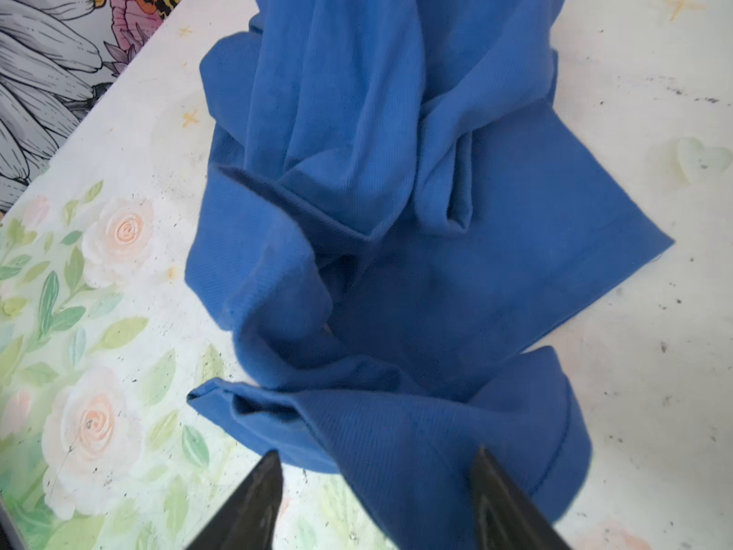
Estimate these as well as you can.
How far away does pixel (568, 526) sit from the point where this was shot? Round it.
17 cm.
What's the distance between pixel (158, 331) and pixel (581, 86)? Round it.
41 cm.
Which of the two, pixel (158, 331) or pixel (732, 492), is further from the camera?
Pixel (158, 331).
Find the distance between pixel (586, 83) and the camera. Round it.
25 cm.
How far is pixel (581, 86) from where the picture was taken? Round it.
25 cm.
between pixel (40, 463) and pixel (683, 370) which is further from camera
Pixel (40, 463).
